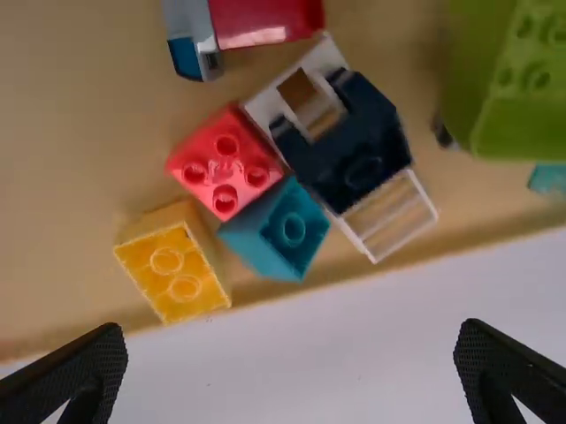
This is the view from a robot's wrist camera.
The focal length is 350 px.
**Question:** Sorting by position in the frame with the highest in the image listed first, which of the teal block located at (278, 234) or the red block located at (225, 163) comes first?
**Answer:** the red block

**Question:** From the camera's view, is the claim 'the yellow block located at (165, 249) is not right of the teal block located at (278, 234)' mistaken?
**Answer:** no

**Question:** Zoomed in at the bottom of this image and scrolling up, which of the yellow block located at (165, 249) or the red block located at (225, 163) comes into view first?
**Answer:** the yellow block

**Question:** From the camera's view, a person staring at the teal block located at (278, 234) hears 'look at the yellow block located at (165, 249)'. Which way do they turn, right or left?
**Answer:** left

